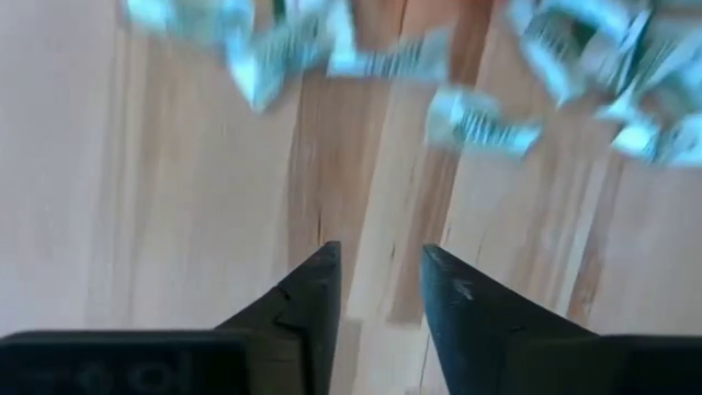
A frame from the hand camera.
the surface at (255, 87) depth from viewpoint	6.6 inches
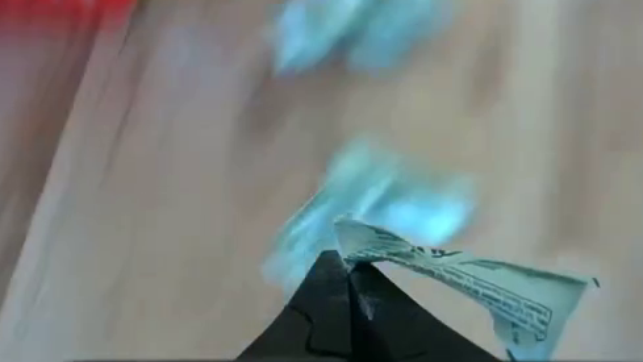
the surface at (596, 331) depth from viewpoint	7.8 inches
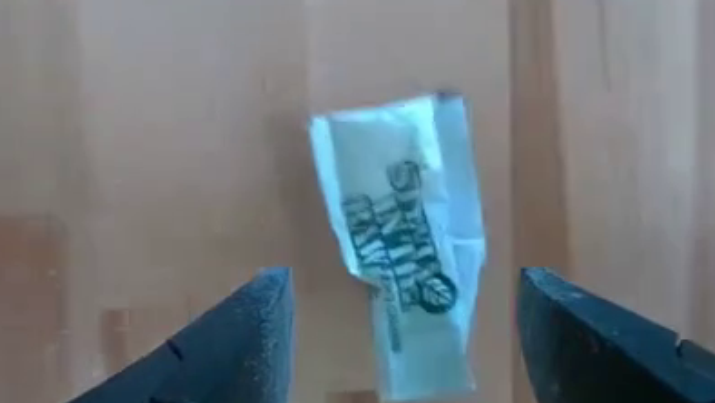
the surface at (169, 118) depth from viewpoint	5.1 inches
